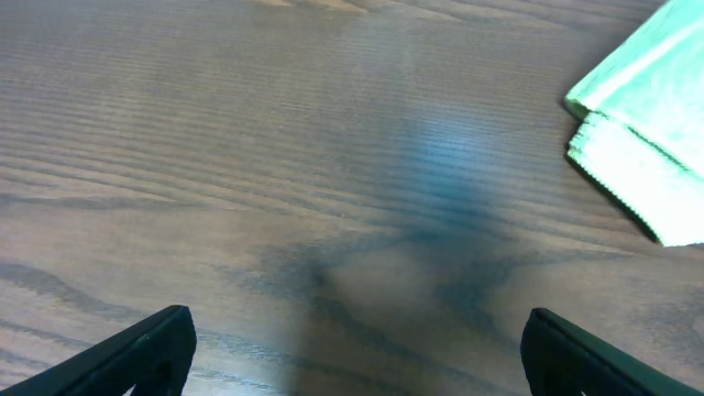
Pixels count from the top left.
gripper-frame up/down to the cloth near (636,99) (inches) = up by 1.1
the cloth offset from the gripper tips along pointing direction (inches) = 6.5
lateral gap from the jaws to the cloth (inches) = right by 7.2
